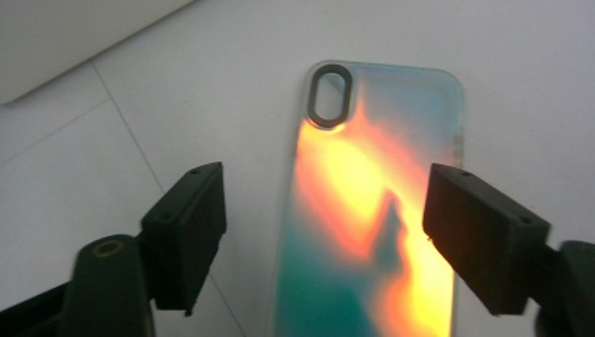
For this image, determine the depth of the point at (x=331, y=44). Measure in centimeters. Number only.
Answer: 16.1
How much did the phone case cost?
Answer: I can't tell what it cost from a photo.
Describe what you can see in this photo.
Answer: A phone case with a teal, orange and yellow pattern lies on a pale surface, with a dark-rimmed camera opening near its top left corner. Two dark gripper fingers reach in from the left and right. Thin lines run across the pale surface on the left, and a plain light-coloured object fills the top left corner.
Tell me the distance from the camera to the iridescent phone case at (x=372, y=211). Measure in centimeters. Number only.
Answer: 14.0
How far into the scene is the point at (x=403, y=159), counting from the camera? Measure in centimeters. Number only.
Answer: 14.5
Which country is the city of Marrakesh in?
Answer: Morocco
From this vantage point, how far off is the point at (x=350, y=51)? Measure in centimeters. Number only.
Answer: 16.0
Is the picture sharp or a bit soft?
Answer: The picture looks a bit soft and slightly blurry.
